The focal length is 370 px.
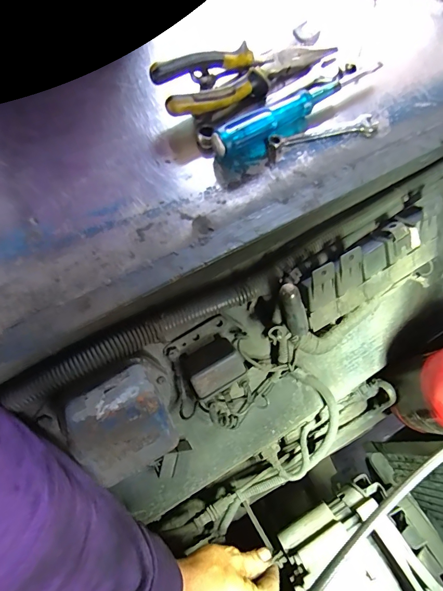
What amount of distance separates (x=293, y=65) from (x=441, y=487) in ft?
1.874

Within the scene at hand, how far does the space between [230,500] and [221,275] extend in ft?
1.011

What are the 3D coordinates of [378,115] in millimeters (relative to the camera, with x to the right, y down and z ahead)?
(155, -178, 365)

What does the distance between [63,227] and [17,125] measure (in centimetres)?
13.3

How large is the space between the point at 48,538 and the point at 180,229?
0.758 feet

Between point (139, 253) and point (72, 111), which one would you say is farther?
point (72, 111)

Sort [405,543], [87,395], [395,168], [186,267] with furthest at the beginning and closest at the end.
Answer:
1. [405,543]
2. [395,168]
3. [186,267]
4. [87,395]

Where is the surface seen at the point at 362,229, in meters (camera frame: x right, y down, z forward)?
(0.131, -0.062, 0.344)

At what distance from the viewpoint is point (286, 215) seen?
30.9 cm

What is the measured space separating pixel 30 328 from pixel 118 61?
294mm

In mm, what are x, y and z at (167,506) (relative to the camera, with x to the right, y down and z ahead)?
(-56, 220, 384)

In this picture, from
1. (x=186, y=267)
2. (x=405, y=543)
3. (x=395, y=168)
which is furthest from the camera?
(x=405, y=543)

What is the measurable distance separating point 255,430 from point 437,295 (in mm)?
279

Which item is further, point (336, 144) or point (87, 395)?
point (336, 144)

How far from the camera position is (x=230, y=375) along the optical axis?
31.9 centimetres

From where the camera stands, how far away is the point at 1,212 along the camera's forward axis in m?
0.303

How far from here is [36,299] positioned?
10.85 inches

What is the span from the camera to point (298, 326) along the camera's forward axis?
0.312m

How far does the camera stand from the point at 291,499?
3.353 feet

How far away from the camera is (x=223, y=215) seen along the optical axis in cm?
31.4

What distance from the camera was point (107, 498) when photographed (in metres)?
0.291

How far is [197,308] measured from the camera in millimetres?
293

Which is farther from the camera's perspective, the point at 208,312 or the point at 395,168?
the point at 395,168
